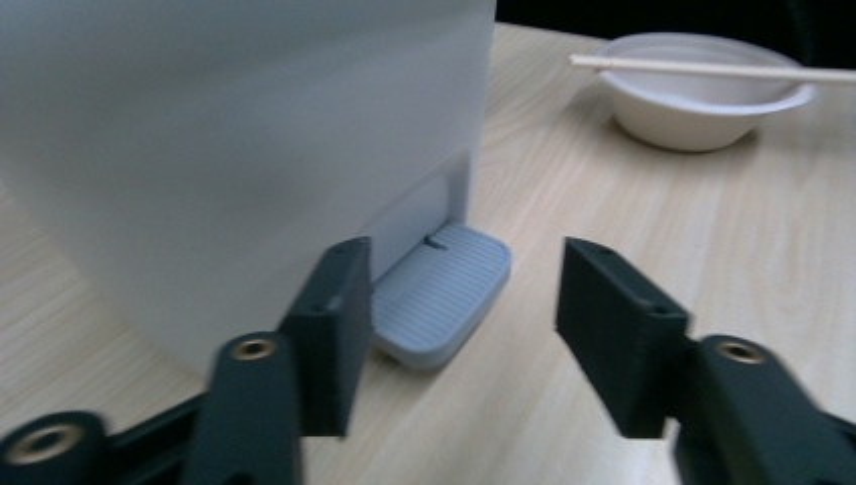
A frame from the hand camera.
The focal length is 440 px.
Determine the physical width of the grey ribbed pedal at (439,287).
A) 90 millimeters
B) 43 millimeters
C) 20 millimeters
B

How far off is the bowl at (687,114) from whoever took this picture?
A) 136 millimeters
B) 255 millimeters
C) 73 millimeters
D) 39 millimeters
B

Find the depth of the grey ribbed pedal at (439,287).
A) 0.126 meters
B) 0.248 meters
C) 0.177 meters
C

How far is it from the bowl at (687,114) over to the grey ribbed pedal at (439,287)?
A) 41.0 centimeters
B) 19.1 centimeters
B

